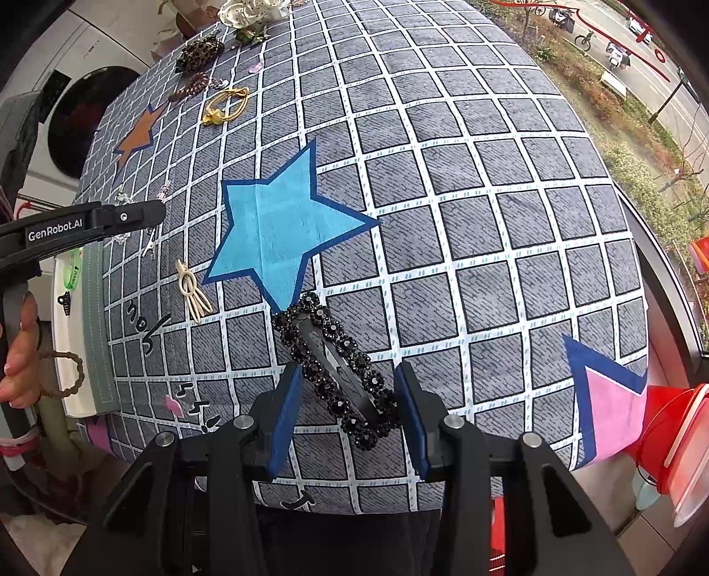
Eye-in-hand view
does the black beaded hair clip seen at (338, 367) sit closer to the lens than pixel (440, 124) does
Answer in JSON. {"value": true}
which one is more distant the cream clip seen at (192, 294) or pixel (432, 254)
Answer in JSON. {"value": "cream clip seen at (192, 294)"}
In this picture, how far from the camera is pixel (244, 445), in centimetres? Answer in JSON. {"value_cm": 6.6}
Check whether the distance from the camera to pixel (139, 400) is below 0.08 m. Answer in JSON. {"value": false}
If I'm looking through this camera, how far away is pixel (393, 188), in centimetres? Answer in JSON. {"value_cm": 16.1}
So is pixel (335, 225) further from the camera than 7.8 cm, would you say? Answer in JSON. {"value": true}
